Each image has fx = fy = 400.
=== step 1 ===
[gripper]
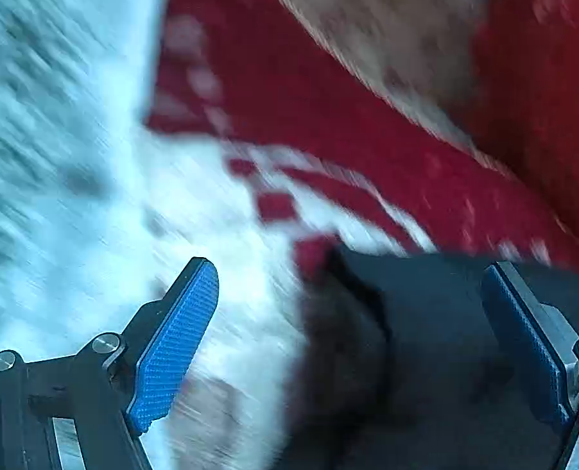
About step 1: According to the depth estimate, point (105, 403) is 7 centimetres from the camera.
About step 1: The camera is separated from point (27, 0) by 10 centimetres.
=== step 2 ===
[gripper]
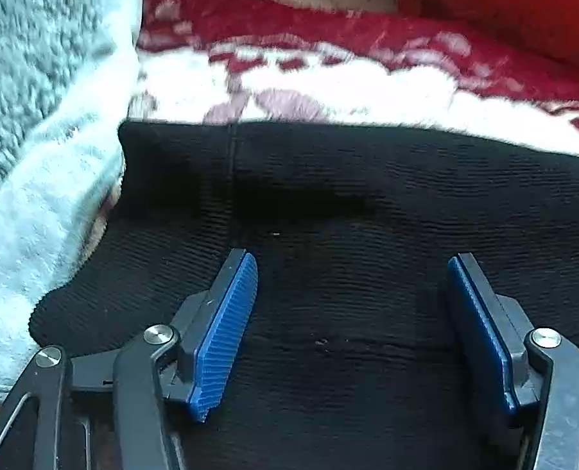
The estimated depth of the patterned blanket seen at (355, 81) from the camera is 22 centimetres.
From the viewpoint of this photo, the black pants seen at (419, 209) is 12 centimetres away.
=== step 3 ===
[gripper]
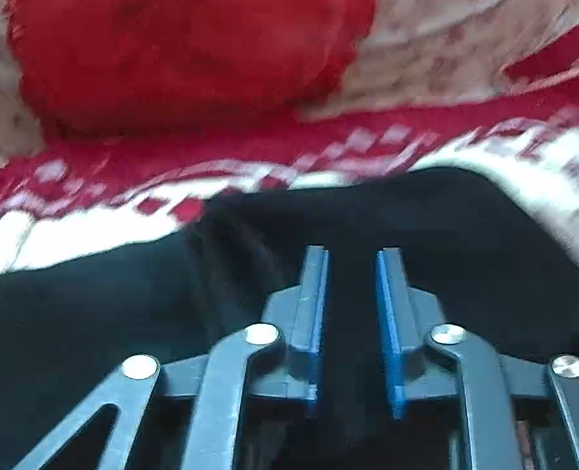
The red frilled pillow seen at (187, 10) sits 33 centimetres from the camera.
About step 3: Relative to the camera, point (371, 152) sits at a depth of 30 centimetres.
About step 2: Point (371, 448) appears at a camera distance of 9 centimetres.
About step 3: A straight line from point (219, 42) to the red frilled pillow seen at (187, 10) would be 5 centimetres long.
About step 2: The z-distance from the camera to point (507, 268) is 11 centimetres.
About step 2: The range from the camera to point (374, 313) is 11 centimetres.
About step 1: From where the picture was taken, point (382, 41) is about 32 centimetres away.
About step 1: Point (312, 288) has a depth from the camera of 17 centimetres.
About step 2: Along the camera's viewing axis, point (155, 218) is 14 centimetres out.
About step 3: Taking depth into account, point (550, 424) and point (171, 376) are 8 centimetres apart.
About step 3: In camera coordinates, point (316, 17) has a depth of 38 centimetres.
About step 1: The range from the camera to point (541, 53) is 22 centimetres.
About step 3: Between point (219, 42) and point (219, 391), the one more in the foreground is point (219, 391).
